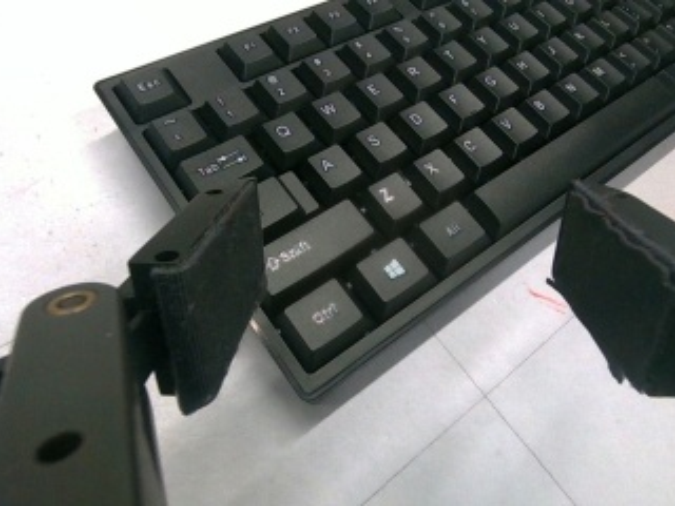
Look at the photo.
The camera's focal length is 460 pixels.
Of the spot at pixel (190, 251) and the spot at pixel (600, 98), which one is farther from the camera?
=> spot at pixel (600, 98)
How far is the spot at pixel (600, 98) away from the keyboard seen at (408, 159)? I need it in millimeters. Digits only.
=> 88
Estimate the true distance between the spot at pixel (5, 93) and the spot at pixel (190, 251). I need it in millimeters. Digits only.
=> 148
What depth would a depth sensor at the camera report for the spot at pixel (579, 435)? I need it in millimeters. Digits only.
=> 128
